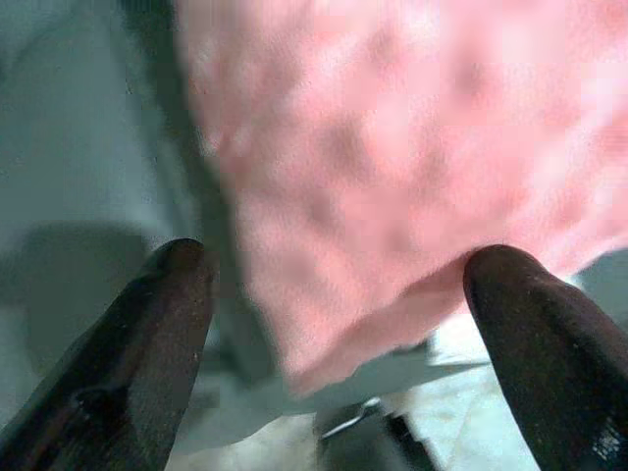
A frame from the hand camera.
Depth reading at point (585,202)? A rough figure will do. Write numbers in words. Ten centimetres.
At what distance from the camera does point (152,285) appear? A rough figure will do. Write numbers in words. Eight centimetres.
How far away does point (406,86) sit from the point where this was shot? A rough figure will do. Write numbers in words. Nine centimetres.
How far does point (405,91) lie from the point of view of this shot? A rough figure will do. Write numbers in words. Nine centimetres.
